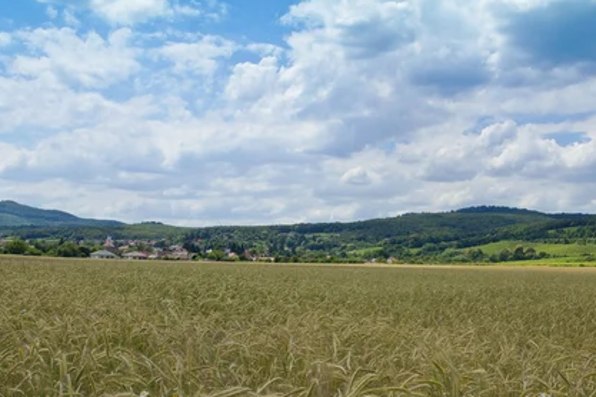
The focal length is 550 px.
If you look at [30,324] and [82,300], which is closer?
[30,324]

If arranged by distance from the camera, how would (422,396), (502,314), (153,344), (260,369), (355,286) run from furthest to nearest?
1. (355,286)
2. (502,314)
3. (153,344)
4. (260,369)
5. (422,396)

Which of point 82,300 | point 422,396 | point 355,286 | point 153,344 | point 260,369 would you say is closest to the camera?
point 422,396

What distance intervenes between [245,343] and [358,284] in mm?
15891

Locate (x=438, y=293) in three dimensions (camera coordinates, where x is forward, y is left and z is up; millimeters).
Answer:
(17789, -4588, -3131)

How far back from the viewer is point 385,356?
270 inches

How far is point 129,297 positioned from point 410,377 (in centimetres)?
884

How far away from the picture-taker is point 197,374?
4817mm

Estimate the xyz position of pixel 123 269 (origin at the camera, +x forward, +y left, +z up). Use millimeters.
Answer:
(26571, 8343, -3429)

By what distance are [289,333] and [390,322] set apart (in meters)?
4.71

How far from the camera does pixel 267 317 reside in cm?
952

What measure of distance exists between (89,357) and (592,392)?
175 inches

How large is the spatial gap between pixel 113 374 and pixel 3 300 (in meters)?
6.36

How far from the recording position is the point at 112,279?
704 inches

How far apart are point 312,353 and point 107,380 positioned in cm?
223

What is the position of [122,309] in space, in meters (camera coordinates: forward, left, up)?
(8.86, 2.81, -1.79)

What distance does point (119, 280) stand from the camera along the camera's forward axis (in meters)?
17.2

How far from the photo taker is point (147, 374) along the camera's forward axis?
17.4 ft

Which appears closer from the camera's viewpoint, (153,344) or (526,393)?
(526,393)

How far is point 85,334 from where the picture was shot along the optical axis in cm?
628

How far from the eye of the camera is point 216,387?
15.6 ft

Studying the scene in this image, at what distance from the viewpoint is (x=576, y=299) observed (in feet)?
56.5

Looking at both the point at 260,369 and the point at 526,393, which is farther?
the point at 260,369
